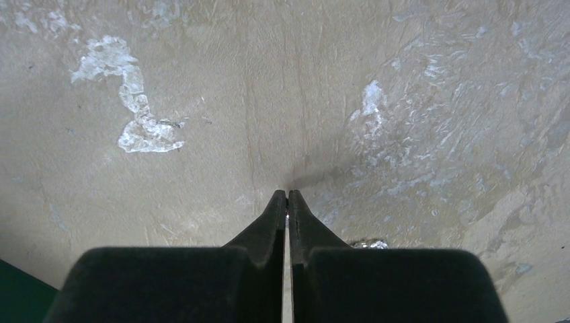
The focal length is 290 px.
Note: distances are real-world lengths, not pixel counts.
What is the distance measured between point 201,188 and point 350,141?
0.08 meters

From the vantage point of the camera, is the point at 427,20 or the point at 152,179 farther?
the point at 152,179

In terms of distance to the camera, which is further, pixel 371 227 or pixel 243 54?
pixel 371 227

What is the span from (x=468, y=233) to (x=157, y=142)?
0.597 ft

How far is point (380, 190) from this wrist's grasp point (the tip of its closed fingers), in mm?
51

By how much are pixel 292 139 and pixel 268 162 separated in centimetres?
1.8

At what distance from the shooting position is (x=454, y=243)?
6.83 inches

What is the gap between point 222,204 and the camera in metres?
0.16

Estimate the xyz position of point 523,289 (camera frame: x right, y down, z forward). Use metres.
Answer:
(0.152, 0.080, 0.188)

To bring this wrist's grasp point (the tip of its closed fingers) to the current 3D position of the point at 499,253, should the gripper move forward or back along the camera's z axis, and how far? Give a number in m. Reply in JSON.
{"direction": "forward", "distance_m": 0.026}

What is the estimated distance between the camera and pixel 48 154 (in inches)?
5.98

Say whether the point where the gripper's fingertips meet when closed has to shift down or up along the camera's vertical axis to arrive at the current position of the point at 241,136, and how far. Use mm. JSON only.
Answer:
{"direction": "up", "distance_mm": 30}

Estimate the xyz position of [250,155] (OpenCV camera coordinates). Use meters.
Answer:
(-0.021, -0.005, 0.151)

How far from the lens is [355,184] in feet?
0.52

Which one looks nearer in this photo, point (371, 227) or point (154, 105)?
point (154, 105)

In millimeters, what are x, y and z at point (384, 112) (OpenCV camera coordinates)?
(46, -26, 142)

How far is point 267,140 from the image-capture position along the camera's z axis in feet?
0.49

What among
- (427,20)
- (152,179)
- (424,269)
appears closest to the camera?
(424,269)

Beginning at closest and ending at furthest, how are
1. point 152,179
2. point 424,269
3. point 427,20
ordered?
point 424,269 → point 427,20 → point 152,179

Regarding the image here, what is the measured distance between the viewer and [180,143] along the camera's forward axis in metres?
0.15

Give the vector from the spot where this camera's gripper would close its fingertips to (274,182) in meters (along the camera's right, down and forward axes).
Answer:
(-0.007, -0.007, 0.008)

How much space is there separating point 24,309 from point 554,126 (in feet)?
1.02

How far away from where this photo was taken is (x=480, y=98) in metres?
0.14

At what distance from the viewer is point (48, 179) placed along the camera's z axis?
6.21 inches

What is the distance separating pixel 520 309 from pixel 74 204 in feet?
0.95

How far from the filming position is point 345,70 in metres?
0.13

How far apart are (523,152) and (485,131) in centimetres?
2.5
